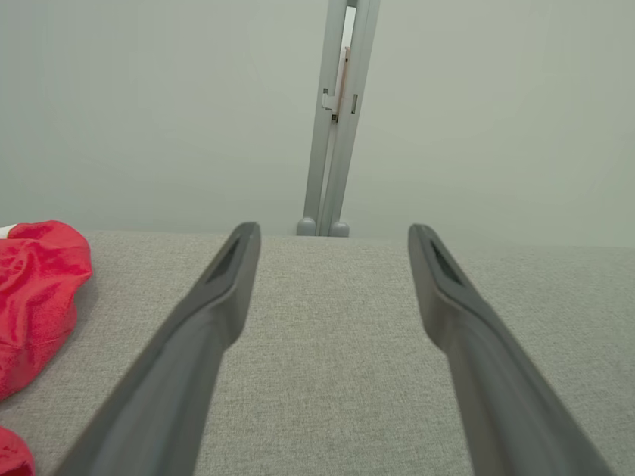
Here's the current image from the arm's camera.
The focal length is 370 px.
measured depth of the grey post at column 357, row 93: 26 inches
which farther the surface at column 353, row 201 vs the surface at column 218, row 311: the surface at column 353, row 201
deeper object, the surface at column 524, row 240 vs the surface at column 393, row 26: the surface at column 524, row 240
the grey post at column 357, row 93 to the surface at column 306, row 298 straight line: 18 inches
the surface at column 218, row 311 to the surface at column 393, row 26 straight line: 27 inches
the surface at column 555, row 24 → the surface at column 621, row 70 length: 8 inches
